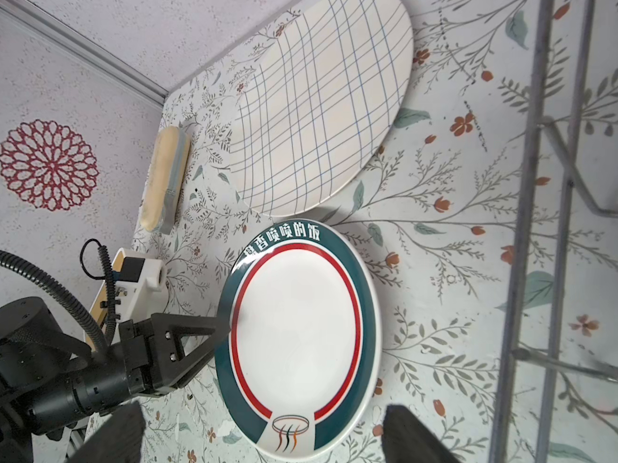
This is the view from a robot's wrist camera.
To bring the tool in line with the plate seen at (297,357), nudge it right.
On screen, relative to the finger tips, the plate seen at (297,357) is higher.
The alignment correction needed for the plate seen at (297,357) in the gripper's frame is 1.2 inches to the right and 5.5 inches down.
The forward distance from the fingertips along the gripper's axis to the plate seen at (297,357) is 6.6 inches.
